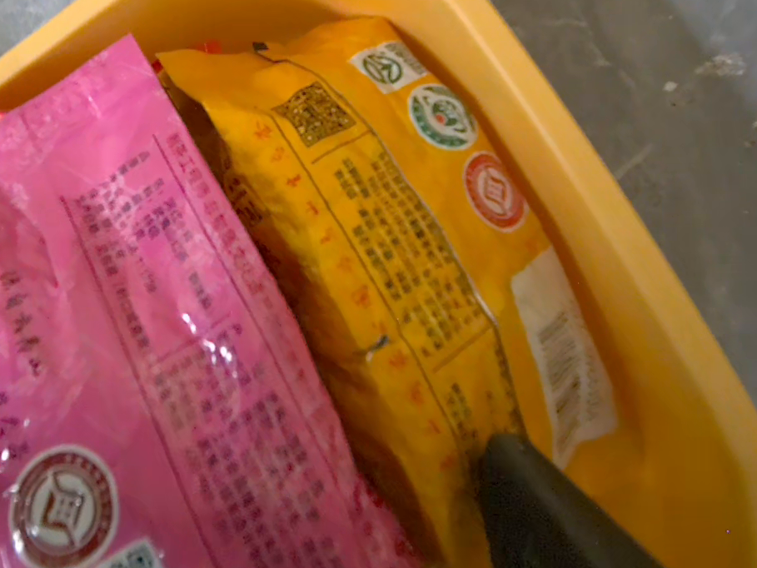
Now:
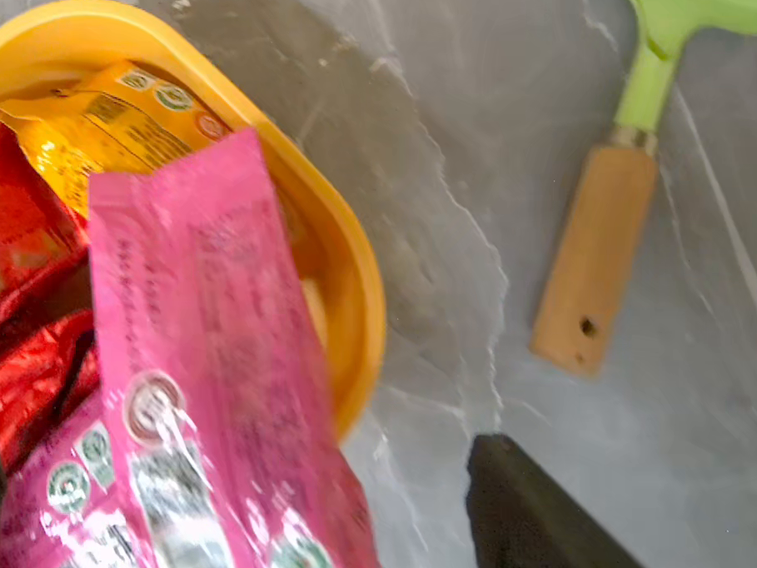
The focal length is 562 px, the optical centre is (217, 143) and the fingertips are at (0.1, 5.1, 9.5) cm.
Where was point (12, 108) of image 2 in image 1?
[179, 67]
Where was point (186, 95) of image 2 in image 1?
[465, 115]
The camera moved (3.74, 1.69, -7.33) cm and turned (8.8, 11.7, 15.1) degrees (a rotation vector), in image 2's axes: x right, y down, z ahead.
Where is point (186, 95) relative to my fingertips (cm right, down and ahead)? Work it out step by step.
Same point in image 1: (465, 115)
Lens distortion: small
Without the rotation = (465, 115) rotated by (-8.8, -11.7, -15.1) degrees = (334, 155)
Shift in x = 334 - 186 = 148 px
Pixels from centre = 334 - 217 = 117 px
Depth = (focal length * move right - pixels from centre * move ahead) / shift = (562 * 3.74 - 117 * (-7.33)) / 148 = (2101.88 - (-857.61)) / 148 = 2959.49 / 148 = 20.0 cm
Right of the camera = (x - centre x) * depth / focal length = (186 - 217) * 20.0 / 562 = -1.1 cm
Down from the camera = (y - centre y) * depth / focal length = (95 - 143) * 20.0 / 562 = -1.7 cm
Offset = (right, down, depth) - fingertips = (-1.1, -1.7, 20.0) - (0.1, 5.1, 9.5) = (-1.2, -6.8, 10.5) cm
Between the fingers? no
